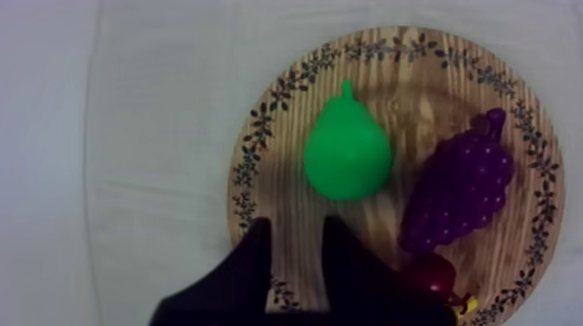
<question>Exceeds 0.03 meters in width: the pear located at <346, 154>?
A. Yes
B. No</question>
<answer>A. Yes</answer>
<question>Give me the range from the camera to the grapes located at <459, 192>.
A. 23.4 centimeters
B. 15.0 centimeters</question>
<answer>A. 23.4 centimeters</answer>
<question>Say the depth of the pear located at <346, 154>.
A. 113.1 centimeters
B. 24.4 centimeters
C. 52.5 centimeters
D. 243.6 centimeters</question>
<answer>B. 24.4 centimeters</answer>
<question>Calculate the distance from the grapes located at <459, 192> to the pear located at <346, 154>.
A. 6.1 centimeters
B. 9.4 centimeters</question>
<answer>B. 9.4 centimeters</answer>
